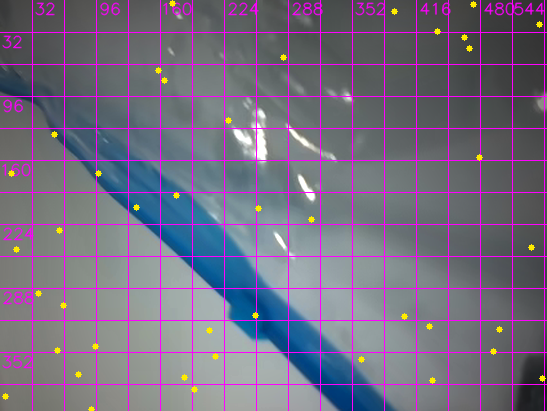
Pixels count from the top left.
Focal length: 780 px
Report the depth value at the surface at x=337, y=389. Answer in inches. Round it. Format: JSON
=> {"answer_in": 7}
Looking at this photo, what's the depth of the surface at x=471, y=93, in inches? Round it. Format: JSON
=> {"answer_in": 5}
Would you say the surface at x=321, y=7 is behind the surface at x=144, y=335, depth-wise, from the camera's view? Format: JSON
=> {"answer": false}
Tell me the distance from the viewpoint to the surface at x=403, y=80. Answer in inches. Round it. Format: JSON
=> {"answer_in": 6}
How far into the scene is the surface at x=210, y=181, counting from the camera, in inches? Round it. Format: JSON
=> {"answer_in": 8}
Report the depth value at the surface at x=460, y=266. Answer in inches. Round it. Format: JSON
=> {"answer_in": 5}
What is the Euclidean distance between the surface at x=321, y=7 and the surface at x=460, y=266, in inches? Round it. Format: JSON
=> {"answer_in": 2}
